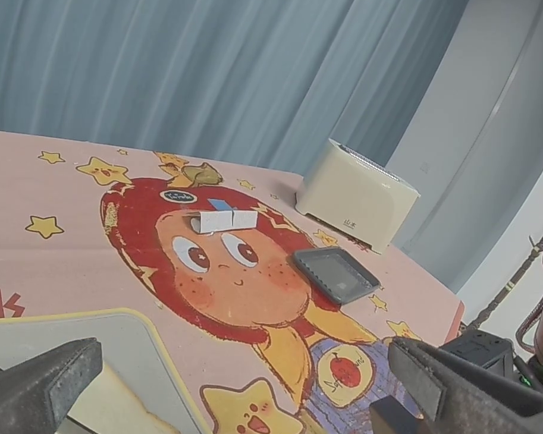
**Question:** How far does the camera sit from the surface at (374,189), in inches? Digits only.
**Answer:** 24.8

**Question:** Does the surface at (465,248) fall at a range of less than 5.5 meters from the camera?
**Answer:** Yes

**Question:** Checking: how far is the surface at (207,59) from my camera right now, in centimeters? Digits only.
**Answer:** 106.6

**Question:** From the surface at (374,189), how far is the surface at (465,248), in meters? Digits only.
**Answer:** 2.371

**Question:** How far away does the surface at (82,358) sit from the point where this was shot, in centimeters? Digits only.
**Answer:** 7.9

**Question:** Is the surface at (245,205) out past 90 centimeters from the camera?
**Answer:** No

